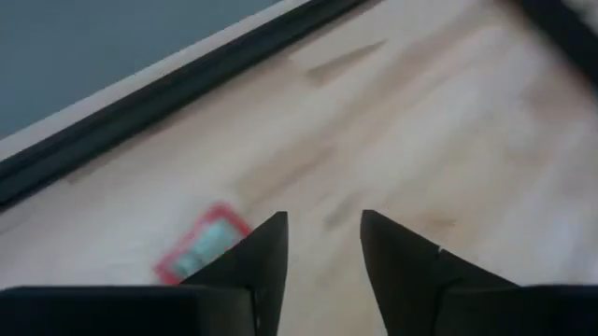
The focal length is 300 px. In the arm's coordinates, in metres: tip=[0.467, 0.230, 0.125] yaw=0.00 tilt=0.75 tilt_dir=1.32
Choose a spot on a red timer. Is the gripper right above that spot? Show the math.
Red timer: pixel (220, 229)
Where the gripper would land: (275, 257)
Gap right in the image ≈ -0.042 m
Gap up in the image ≈ 0.019 m
Image right, in the arm's axes = (cos(yaw), sin(yaw)) = (cos(0.00), sin(0.00)) = (1.000, 0.000)
Image up, in the arm's axes = (-sin(yaw), cos(yaw)) = (0.000, 1.000)
Move = gap right * image right + gap up * image up = -0.042 * (1.000, 0.000) + 0.019 * (0.000, 1.000) = (-0.042, 0.019) m
New position = tip + move = (0.467, 0.230) + (-0.042, 0.019) = (0.425, 0.249) m
Length of the move = sqrt((-0.042)^2 + 0.019^2) = 0.046 m
Lined up (within 0.02 m)? 0.046 >= 0.02, so no
